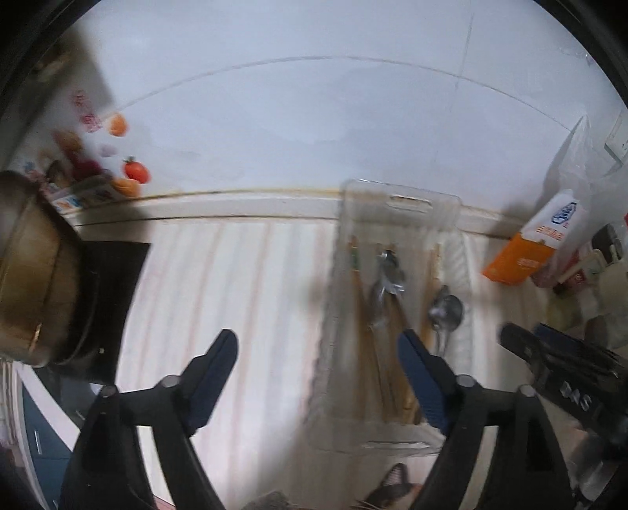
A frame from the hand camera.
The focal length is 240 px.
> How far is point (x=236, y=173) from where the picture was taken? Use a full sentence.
Along the camera's viewing axis, point (x=236, y=173) is 0.305m out.
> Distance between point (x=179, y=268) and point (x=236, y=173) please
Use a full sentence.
A straight line from point (x=179, y=268) to point (x=236, y=173) would be 0.170m long.
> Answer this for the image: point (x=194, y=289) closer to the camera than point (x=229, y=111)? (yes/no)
no
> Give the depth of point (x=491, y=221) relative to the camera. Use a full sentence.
The range from the camera to point (x=491, y=221) is 0.299m.
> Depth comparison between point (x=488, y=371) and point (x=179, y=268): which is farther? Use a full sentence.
In this photo, of point (x=488, y=371) and point (x=179, y=268), the more distant one is point (x=179, y=268).
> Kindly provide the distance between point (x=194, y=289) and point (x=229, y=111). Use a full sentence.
Point (x=194, y=289) and point (x=229, y=111) are 0.243m apart.
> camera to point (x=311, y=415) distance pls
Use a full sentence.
From where the picture was taken, point (x=311, y=415) is about 0.239m away.
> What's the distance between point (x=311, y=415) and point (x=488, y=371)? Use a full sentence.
Point (x=488, y=371) lies at a distance from point (x=311, y=415) of about 0.239m.
